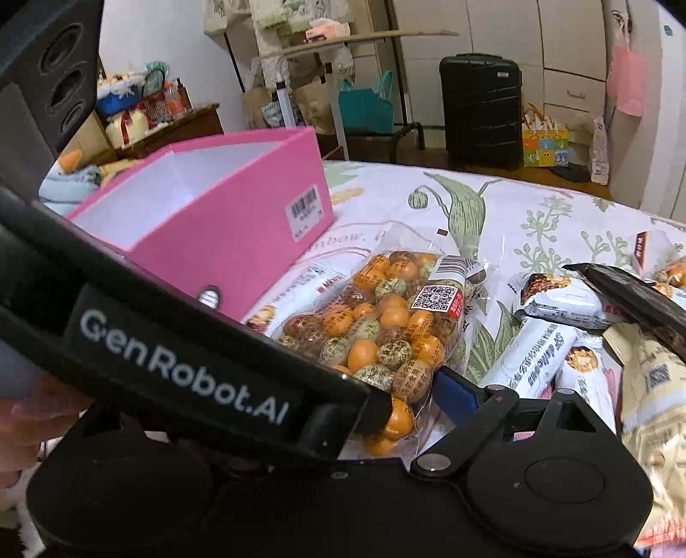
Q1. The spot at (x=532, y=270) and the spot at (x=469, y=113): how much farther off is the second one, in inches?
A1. 35.8 inches.

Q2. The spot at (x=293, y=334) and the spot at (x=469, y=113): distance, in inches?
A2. 55.2 inches.

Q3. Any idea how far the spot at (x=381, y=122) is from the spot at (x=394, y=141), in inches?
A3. 5.7 inches.

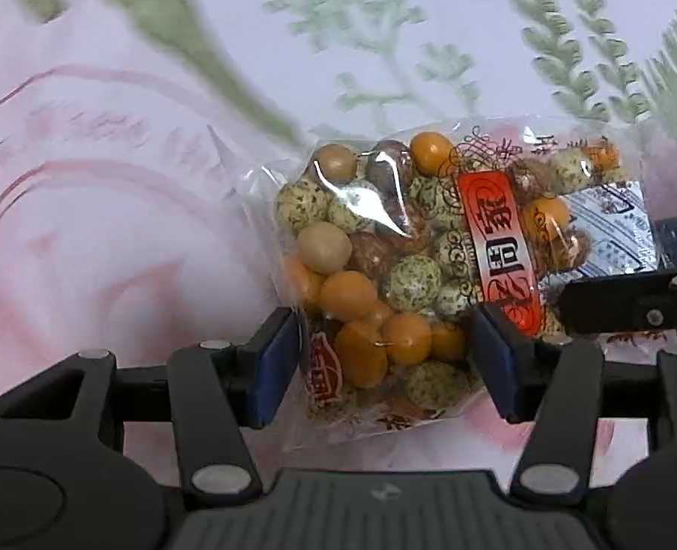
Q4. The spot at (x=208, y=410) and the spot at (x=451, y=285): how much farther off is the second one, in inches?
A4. 2.9 inches.

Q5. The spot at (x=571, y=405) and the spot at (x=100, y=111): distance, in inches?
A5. 9.1 inches.

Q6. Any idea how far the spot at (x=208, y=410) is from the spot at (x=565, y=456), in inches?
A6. 2.1 inches.

